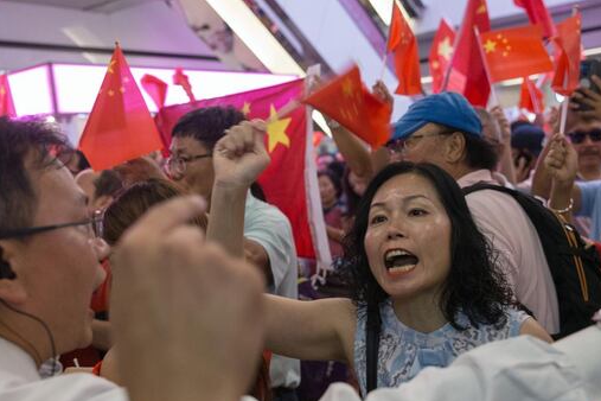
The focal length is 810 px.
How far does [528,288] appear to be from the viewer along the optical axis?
2211mm

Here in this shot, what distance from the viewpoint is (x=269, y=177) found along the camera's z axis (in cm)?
373

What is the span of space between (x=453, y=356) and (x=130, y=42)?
10.5 metres

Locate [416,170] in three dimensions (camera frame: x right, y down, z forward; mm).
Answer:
(279, -72, 1950)

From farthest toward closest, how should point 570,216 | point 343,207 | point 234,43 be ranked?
point 234,43 > point 343,207 > point 570,216

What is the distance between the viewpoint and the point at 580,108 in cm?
377

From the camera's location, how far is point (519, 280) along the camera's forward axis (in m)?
2.19

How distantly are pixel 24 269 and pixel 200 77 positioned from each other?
25.4ft

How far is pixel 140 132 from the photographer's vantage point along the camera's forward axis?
3.57 metres

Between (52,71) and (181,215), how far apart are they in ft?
22.8

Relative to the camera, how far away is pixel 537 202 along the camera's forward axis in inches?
91.4

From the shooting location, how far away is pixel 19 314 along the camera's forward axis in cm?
115

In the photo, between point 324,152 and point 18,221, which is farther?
point 324,152

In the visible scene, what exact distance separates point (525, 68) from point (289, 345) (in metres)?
3.05

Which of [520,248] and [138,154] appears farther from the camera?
[138,154]

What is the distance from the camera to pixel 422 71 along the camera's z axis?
13080mm

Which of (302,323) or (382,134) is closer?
(302,323)

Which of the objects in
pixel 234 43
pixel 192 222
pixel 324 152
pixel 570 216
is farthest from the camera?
pixel 324 152

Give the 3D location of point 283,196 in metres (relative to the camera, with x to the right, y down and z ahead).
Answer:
(-0.07, -0.02, 3.66)

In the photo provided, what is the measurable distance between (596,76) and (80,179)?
2363mm

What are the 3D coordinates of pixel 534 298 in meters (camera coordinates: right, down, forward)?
(0.64, 0.27, 2.20)

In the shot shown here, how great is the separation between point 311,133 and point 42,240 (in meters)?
2.46

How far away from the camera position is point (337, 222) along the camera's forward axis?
19.2 ft
